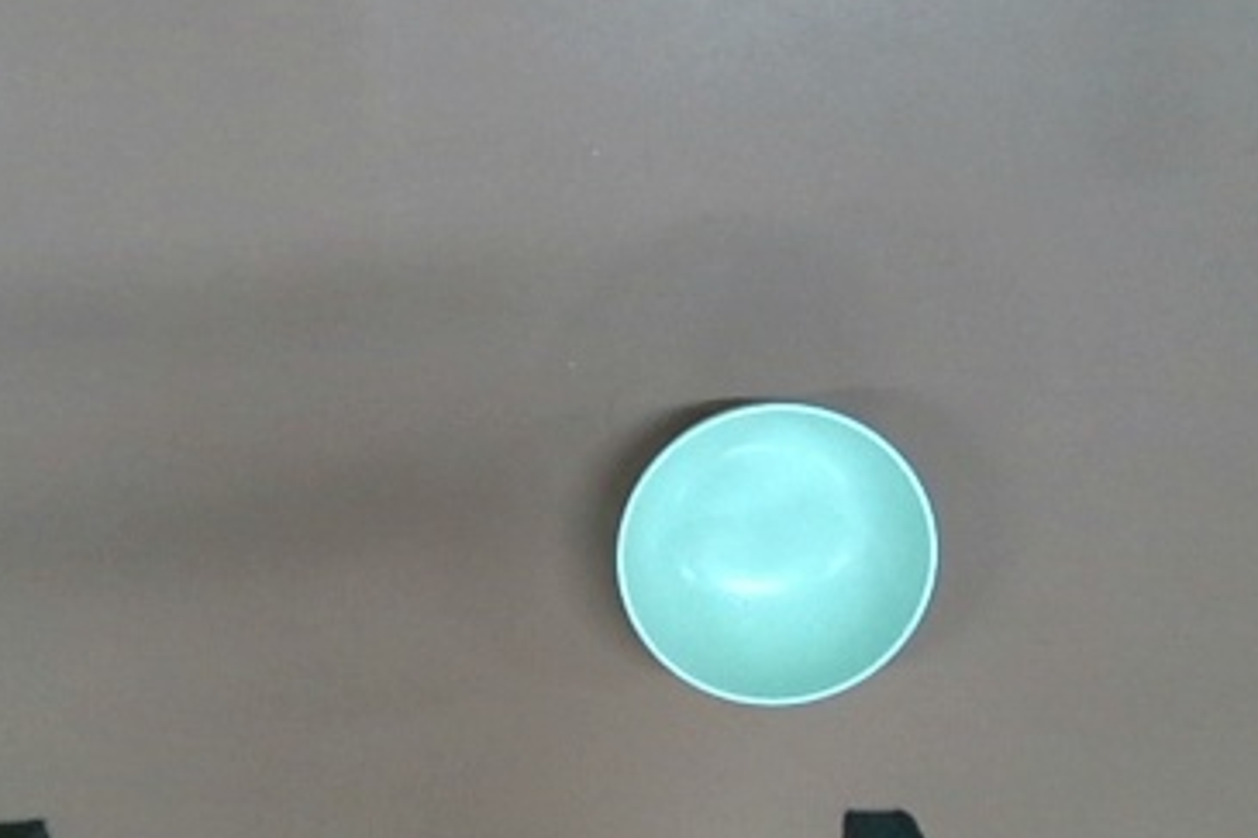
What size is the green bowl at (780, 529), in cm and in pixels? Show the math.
Actual size: about 13.8 cm
Opposite edges: (618, 555), (935, 555)
Apparent size = 935 - 618 = 317 px
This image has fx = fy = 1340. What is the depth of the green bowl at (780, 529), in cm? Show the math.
Distance from the camera = focal length * actual size / apparent size = 1340 * 13.8 / 317 = 58.3 cm
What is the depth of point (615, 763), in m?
0.642
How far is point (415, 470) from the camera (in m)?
0.616
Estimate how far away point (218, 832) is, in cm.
65.8
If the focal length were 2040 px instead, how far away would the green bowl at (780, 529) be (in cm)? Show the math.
Distance from the camera = focal length * actual size / apparent size = 2040 * 13.8 / 317 = 88.8 cm
